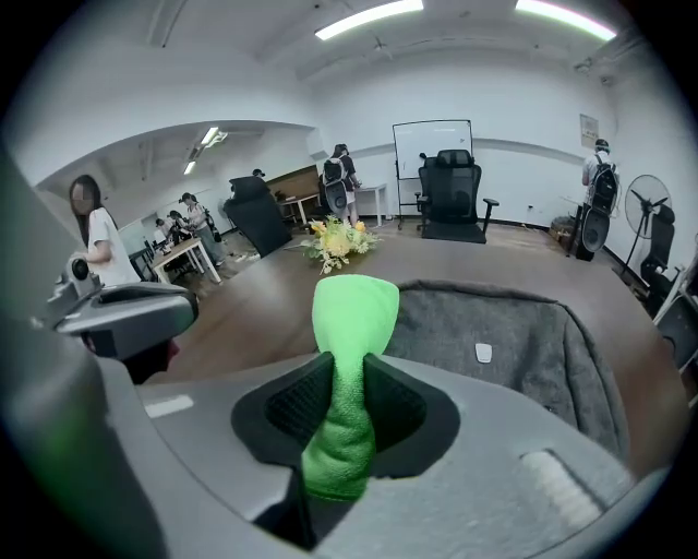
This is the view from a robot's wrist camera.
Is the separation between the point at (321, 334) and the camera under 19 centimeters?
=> yes
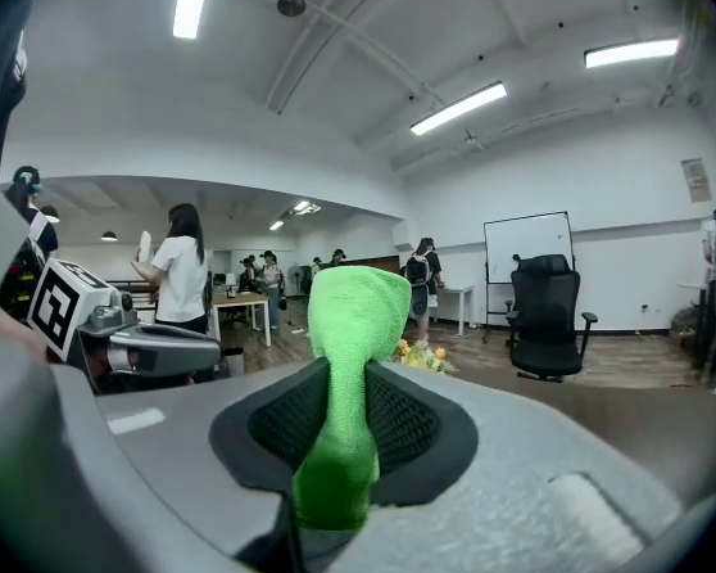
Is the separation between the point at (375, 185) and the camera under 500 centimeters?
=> yes
